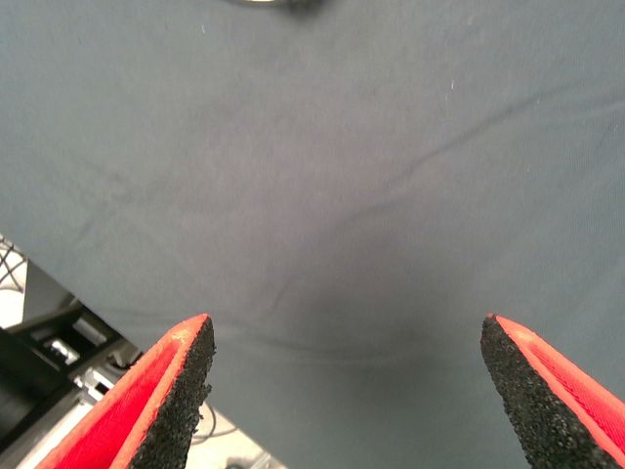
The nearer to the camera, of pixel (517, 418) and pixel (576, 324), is pixel (517, 418).
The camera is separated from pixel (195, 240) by 23.4 centimeters.
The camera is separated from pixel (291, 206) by 22.6 centimeters.
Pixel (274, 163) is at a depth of 22.1 centimeters.
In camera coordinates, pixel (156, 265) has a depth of 23.8 centimeters.
